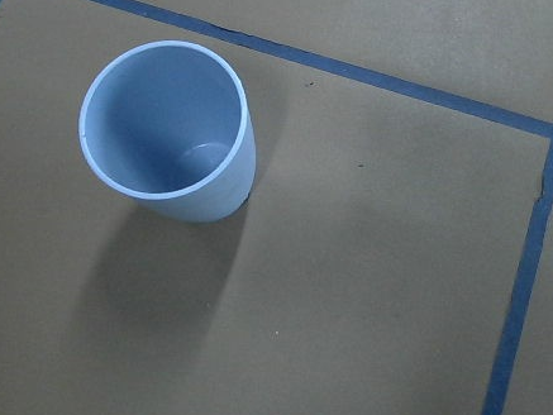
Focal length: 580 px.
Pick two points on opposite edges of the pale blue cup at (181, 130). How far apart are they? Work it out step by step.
Actual size ≈ 8.1 cm
Opposite edges: (80, 130), (252, 130)
Apparent size = 252 - 80 = 172 px
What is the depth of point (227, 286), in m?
0.344
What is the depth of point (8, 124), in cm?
39.0
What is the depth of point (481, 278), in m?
0.335
